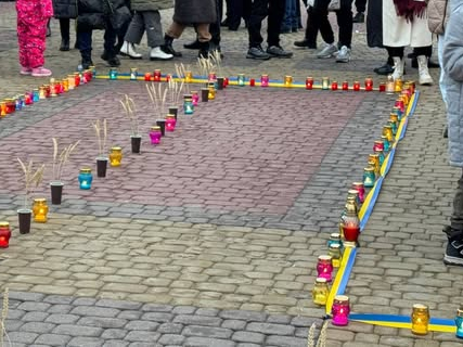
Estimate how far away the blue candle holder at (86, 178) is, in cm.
899.2
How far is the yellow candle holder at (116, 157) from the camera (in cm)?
980.5
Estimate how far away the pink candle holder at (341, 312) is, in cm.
611.3
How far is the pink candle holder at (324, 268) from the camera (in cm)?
664.5
